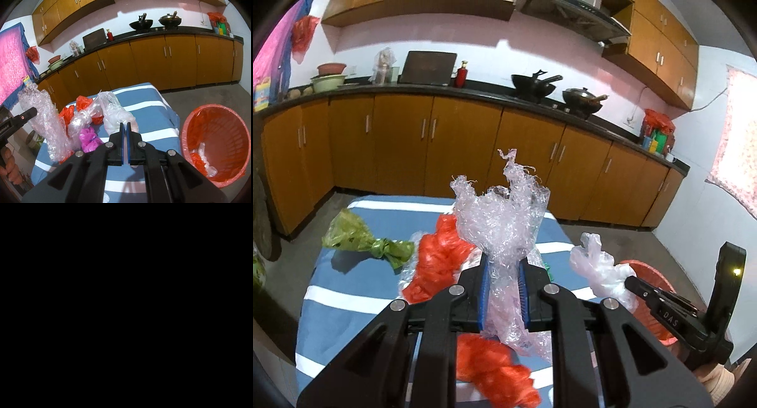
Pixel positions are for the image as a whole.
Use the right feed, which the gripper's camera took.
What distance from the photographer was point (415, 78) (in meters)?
1.15

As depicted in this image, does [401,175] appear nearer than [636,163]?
Yes

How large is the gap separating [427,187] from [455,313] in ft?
3.86

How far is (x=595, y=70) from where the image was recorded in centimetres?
130.1

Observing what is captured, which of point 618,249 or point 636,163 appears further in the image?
point 618,249

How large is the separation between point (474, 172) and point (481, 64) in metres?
0.92

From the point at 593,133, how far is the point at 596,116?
66.7 cm

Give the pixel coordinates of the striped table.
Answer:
(347, 298)

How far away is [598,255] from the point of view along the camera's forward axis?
0.22 metres

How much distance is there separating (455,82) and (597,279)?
152.3 centimetres

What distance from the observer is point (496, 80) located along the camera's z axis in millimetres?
1311

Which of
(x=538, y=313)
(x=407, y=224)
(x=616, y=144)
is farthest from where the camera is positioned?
(x=616, y=144)

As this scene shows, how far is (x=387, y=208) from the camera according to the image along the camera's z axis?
15.75 inches

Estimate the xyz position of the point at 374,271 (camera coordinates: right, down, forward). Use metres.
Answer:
(-0.218, 0.114, 0.258)

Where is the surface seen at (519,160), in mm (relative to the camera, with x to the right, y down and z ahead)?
(90, -255, 1122)

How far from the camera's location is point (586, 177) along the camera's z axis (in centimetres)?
123.4

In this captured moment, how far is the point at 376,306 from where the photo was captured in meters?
0.21

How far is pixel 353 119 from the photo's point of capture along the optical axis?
825 mm
